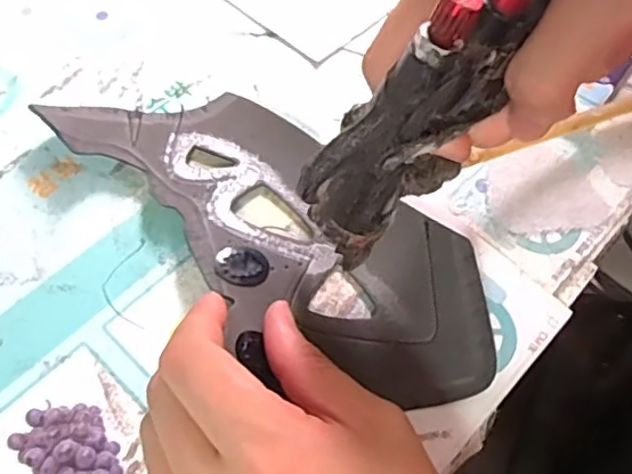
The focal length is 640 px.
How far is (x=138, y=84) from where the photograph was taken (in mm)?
340

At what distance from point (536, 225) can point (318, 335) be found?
0.122 m

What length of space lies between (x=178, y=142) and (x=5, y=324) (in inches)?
4.51

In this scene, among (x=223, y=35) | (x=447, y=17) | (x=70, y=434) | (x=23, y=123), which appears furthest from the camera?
(x=223, y=35)

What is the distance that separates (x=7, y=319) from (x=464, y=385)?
19.8 centimetres

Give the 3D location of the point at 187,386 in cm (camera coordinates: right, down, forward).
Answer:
(-4.0, 4.7, 20.2)

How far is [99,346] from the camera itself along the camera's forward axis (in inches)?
10.82

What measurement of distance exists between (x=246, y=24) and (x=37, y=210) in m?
0.154

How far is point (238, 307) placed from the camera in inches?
10.55

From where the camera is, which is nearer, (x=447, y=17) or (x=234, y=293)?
(x=447, y=17)

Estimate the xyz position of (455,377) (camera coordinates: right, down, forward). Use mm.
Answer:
(59, 60, 272)

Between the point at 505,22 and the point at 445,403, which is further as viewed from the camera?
the point at 445,403

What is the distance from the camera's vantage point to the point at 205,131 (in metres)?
0.325

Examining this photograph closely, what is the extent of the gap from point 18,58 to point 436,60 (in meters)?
0.256

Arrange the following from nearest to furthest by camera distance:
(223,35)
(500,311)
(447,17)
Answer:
(447,17) < (500,311) < (223,35)

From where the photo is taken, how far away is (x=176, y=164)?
310 mm

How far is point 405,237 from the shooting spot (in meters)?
0.297

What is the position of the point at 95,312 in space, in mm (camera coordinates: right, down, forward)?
(-96, 33, 281)

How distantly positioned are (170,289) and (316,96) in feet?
0.430

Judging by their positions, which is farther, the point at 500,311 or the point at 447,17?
the point at 500,311

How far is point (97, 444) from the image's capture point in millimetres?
256

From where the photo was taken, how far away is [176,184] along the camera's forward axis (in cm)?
30.3

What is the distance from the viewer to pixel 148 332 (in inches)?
10.94
